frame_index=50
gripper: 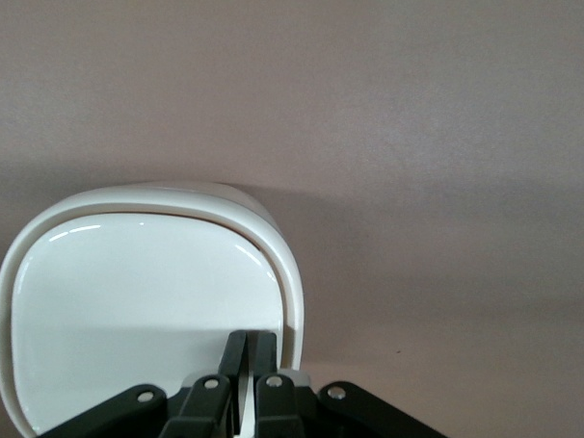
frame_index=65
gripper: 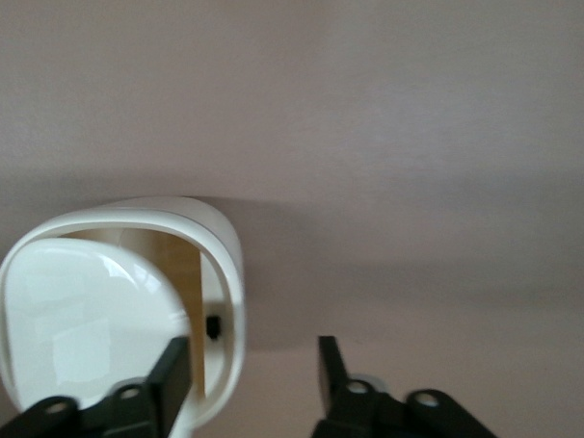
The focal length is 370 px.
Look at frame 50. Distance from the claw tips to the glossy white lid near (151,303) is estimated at five centimetres.
